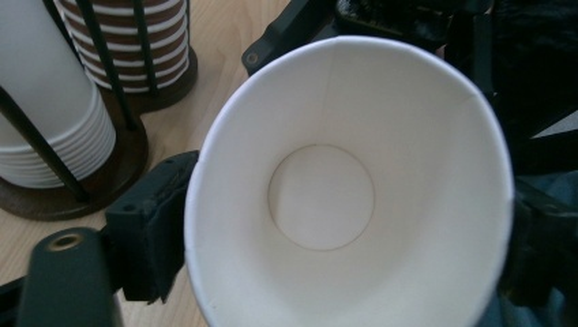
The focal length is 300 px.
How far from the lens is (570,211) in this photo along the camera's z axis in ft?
0.200

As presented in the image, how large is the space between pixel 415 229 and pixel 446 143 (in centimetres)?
2.8

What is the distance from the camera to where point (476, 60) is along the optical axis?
12.2 centimetres

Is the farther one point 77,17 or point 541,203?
point 77,17

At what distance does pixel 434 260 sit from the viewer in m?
0.078

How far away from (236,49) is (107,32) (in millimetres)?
146

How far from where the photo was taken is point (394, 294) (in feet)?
0.269

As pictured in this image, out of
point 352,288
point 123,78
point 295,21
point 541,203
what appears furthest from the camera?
point 123,78

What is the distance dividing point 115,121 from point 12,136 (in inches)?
3.13

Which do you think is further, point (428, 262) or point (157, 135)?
point (157, 135)

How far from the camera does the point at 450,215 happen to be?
0.252ft

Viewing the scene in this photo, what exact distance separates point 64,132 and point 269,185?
5.26 inches

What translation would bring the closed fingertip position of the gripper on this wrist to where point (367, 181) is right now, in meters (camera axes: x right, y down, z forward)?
(0.022, 0.006, 0.009)

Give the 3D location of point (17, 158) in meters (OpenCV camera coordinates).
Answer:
(-0.154, -0.003, 0.166)

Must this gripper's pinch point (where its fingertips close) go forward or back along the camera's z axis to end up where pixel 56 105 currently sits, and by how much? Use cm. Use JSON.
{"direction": "forward", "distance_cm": 4.7}

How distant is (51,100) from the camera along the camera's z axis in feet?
0.507

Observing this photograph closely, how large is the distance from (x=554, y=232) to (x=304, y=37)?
0.127 m

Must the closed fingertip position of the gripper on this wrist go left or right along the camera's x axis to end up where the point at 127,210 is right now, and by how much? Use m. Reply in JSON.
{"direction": "left", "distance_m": 0.044}

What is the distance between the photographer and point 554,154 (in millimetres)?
292

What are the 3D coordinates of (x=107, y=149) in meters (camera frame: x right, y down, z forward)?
(-0.130, -0.010, 0.211)

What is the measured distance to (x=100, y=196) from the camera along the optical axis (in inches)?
7.93

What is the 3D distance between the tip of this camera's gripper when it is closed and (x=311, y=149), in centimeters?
1.3

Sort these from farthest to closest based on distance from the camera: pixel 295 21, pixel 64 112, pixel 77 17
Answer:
pixel 77 17
pixel 64 112
pixel 295 21

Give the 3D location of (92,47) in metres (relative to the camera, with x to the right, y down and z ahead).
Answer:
(-0.144, -0.085, 0.214)

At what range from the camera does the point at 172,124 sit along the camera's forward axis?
0.257 meters

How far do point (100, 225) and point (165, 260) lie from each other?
168mm

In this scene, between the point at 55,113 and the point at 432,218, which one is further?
the point at 55,113
